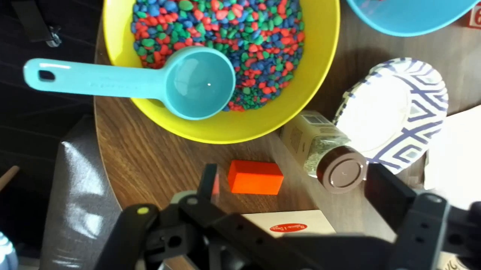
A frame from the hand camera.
Give the true size of the red block located at x=254, y=177 along its longest axis.
(a) 6.6 cm
(b) 4.0 cm
(a) 6.6 cm
the red block located at x=254, y=177, width
(a) 1.9 cm
(b) 3.8 cm
(b) 3.8 cm
